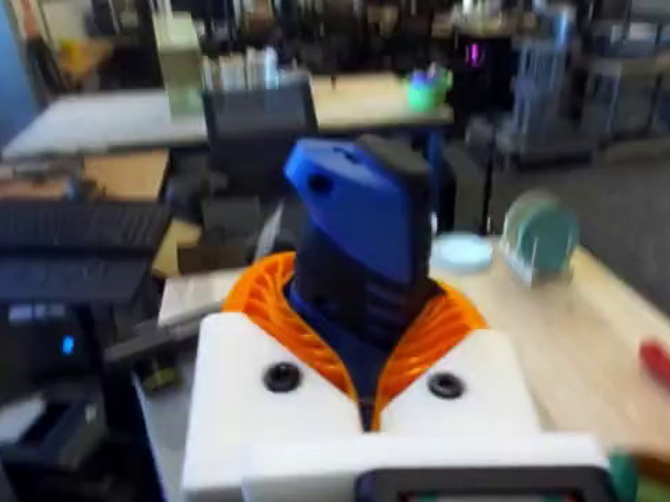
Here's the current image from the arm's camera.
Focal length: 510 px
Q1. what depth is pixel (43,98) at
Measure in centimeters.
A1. around 290.8 centimeters

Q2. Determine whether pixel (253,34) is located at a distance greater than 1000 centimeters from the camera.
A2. no

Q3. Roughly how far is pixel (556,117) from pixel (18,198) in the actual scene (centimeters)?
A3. around 388.4 centimeters

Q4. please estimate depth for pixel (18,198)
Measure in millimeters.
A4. around 1087 millimeters

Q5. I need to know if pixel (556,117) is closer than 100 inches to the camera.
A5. no

